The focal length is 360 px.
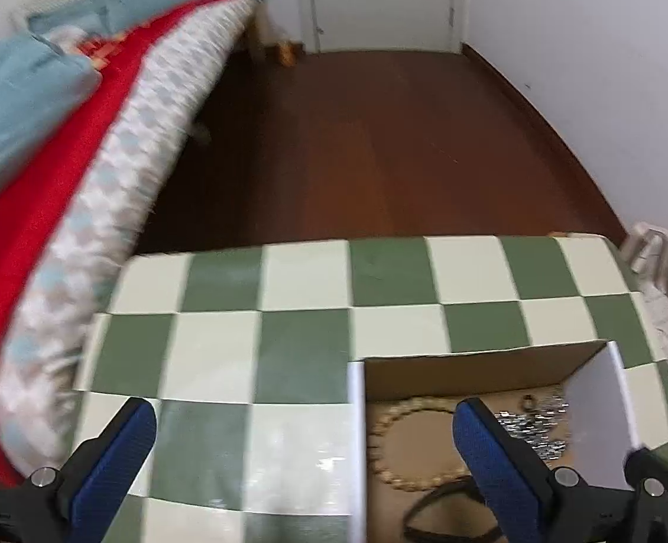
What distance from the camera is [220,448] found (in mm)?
228

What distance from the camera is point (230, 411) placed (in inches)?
9.65

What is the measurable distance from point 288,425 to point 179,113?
1.984 ft

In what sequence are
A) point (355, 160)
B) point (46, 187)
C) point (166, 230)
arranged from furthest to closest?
1. point (355, 160)
2. point (166, 230)
3. point (46, 187)

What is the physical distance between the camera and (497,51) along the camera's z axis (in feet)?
4.824

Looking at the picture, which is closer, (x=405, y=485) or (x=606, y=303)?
(x=405, y=485)

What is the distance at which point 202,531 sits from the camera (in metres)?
0.189

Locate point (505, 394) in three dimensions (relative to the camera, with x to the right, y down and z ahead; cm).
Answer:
(13.3, 9.1, 24.4)

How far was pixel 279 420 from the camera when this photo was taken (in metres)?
0.242

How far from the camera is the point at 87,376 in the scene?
259mm

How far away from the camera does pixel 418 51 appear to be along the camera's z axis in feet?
6.145

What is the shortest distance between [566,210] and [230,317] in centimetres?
115.6

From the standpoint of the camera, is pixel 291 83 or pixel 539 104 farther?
pixel 291 83

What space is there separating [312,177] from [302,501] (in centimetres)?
101.2

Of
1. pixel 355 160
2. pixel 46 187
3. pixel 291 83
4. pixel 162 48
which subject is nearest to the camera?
pixel 46 187

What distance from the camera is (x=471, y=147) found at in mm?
1210

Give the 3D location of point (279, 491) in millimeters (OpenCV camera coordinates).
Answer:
(-34, 148, 210)

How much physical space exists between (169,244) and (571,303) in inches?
38.18

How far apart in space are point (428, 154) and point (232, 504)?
3.913 ft

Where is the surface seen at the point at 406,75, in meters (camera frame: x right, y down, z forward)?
(0.380, -0.988, 1.616)

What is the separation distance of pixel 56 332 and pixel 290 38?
2.043m

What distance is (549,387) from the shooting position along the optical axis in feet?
0.797

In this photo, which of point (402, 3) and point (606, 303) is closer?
point (606, 303)
